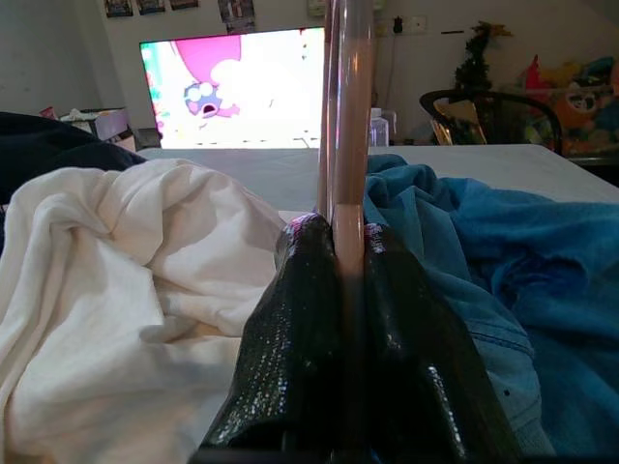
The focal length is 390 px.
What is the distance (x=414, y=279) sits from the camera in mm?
70

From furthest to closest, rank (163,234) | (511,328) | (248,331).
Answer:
1. (163,234)
2. (511,328)
3. (248,331)

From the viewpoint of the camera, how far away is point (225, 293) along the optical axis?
18.0 centimetres

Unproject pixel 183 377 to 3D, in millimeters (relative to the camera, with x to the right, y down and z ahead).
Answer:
(-47, 55, 146)

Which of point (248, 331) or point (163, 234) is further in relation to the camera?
point (163, 234)

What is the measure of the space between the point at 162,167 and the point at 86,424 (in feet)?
0.479

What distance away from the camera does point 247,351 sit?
63 millimetres

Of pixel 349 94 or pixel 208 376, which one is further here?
pixel 208 376

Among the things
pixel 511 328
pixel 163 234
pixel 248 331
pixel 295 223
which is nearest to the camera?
pixel 248 331

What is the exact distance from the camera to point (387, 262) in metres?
0.074

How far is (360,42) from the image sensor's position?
3.24 inches

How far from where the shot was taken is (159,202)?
21.0 centimetres

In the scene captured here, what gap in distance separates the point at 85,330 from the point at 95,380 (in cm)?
2.4

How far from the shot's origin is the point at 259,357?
0.061 meters

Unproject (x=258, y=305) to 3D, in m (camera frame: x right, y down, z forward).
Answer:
(-0.009, 0.014, 0.069)

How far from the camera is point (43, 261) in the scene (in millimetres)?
170

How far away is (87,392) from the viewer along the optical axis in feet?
0.443

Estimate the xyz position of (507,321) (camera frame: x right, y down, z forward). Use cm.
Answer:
(7.6, 3.5, 15.0)

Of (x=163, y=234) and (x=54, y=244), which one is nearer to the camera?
(x=54, y=244)

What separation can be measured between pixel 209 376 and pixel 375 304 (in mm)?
103

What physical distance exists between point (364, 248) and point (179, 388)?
0.103 m

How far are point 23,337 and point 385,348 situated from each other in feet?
0.492
